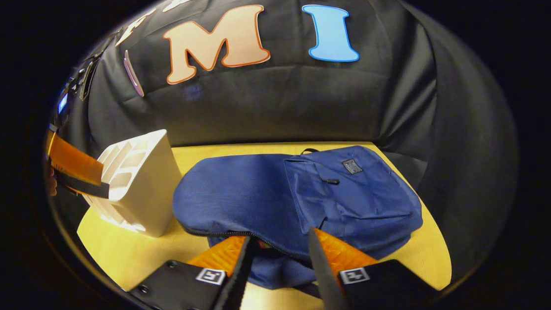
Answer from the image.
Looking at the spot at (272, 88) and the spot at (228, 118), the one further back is the spot at (228, 118).
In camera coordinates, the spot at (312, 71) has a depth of 421 millimeters.
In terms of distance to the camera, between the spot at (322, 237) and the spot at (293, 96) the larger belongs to the spot at (293, 96).
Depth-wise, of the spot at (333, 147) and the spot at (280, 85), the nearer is the spot at (280, 85).
